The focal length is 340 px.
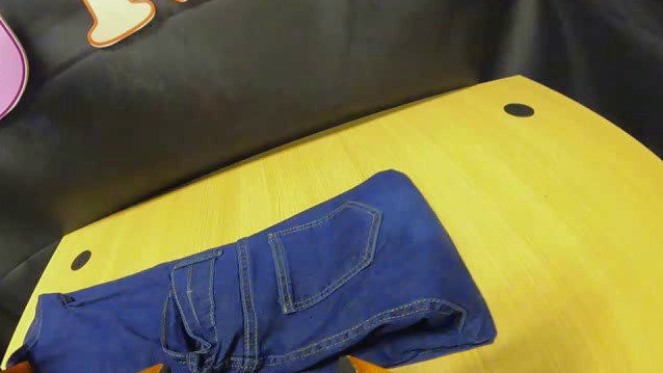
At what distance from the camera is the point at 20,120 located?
1.294 feet

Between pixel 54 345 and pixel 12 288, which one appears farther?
pixel 12 288

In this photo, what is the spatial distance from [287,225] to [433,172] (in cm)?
22.1

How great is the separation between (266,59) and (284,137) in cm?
16.7

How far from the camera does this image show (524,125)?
0.499 metres

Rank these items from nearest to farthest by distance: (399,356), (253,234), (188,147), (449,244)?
(399,356)
(449,244)
(253,234)
(188,147)

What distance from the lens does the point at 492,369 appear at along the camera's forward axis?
0.727ft

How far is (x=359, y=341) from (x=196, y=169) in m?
0.471

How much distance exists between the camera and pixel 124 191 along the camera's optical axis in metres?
0.555

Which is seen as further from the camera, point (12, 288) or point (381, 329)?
point (12, 288)

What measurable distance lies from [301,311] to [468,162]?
32.9cm

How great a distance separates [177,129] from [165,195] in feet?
0.514

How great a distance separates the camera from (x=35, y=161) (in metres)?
0.447

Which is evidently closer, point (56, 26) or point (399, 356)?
point (399, 356)

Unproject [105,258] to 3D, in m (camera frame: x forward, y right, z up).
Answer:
(0.460, -0.380, -0.132)

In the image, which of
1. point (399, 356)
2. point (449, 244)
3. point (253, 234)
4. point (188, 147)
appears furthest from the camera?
point (188, 147)

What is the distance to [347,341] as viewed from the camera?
0.252m

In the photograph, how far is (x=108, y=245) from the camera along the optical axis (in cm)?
49.1

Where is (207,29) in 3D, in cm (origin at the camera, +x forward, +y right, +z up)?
(45.1, -17.5, 29.1)

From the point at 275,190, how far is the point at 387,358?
0.334 m

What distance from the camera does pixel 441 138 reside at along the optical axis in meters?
0.521

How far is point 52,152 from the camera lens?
45.5 cm

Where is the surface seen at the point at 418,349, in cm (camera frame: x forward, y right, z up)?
(23.4, 7.8, -14.3)
